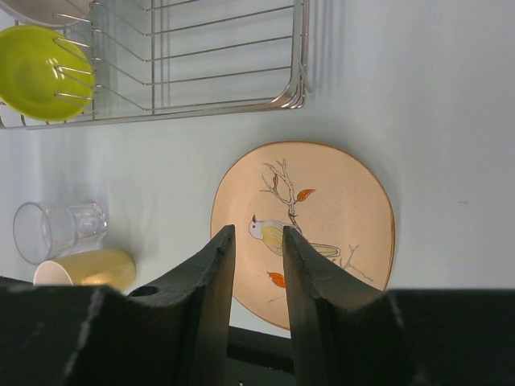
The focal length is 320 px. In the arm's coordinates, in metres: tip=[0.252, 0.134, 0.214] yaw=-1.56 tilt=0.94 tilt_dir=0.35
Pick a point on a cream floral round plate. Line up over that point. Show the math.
Cream floral round plate: pixel (304, 185)
Going straight down, the gripper lands at: (340, 207)
Offset right in the picture ≈ -0.037 m
Offset up in the picture ≈ 0.022 m
Picture right, in the arm's axes = (cos(yaw), sin(yaw)) = (cos(-1.56), sin(-1.56)) = (0.011, -1.000)
Picture up, in the arm's axes = (-sin(yaw), cos(yaw)) = (1.000, 0.011)
Move = offset right × picture right + offset up × picture up = -0.037 × (0.011, -1.000) + 0.022 × (1.000, 0.011) = (0.022, 0.037) m
New position = tip + move = (0.252, 0.134) + (0.022, 0.037) = (0.274, 0.171) m
Length of the move = √(0.022² + 0.037²) = 0.043 m
Lined up to begin with (within 0.02 m)? 0.043 ≥ 0.02, so no
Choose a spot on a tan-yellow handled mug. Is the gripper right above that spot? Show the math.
Tan-yellow handled mug: pixel (111, 267)
Going straight down, the gripper lands at: (340, 207)
Offset right in the picture ≈ -0.290 m
Offset up in the picture ≈ -0.082 m
Picture right, in the arm's axes = (cos(yaw), sin(yaw)) = (cos(-1.56), sin(-1.56)) = (0.011, -1.000)
Picture up, in the arm's axes = (-sin(yaw), cos(yaw)) = (1.000, 0.011)
Move = offset right × picture right + offset up × picture up = -0.290 × (0.011, -1.000) + (-0.082) × (1.000, 0.011) = (-0.085, 0.289) m
New position = tip + move = (0.252, 0.134) + (-0.085, 0.289) = (0.167, 0.423) m
Length of the move = √((-0.085)² + 0.289²) = 0.301 m
Lined up (within 0.02 m)? 0.301 ≥ 0.02, so no
